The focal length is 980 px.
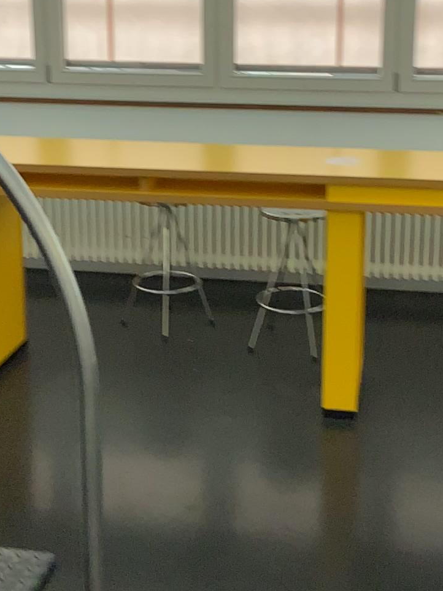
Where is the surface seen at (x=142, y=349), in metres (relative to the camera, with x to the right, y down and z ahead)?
(-0.33, 0.22, 4.14)

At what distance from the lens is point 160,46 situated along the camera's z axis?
4888 mm

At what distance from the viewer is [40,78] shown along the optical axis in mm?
4904

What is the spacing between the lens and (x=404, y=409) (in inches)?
142

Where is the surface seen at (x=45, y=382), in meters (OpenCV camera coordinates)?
(-0.68, 0.33, 3.86)

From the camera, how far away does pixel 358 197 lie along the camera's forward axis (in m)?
3.25

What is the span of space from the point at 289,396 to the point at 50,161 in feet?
4.10

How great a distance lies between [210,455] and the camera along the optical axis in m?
3.28

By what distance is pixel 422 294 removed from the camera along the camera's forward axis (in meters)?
4.64

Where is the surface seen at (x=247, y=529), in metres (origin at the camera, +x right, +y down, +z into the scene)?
(0.08, 0.66, 2.89)

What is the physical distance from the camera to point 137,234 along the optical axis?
16.0ft

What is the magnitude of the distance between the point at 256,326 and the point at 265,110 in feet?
3.70

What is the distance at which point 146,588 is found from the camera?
2.65 m

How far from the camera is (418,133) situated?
4645 millimetres
